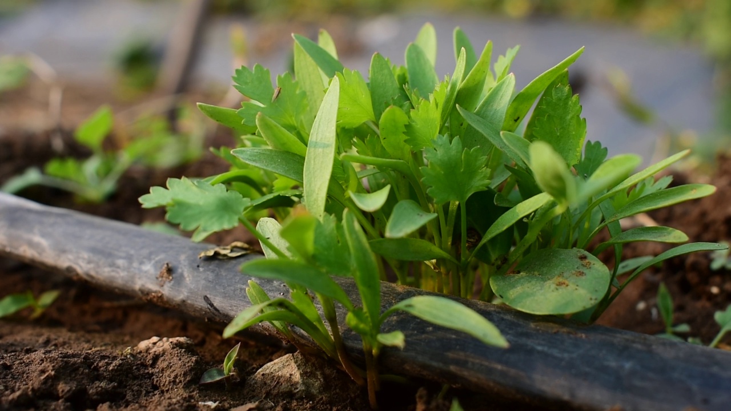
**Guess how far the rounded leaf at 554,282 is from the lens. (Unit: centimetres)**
16cm

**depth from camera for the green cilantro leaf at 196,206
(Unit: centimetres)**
16cm

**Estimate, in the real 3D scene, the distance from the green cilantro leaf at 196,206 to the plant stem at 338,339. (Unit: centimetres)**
4cm

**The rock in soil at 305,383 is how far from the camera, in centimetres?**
18cm

